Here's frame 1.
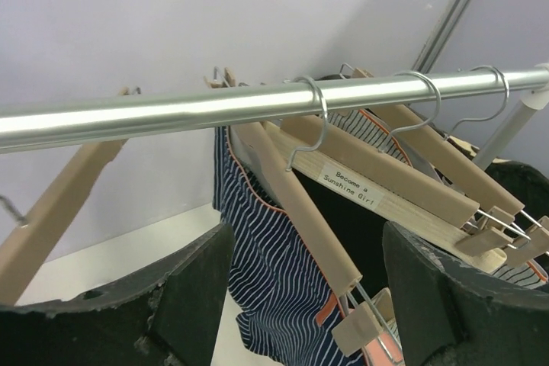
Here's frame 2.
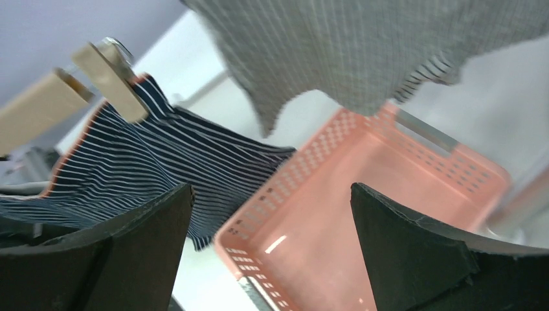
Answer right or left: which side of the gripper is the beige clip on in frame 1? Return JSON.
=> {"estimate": "right"}
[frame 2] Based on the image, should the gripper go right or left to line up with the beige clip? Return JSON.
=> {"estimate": "left"}
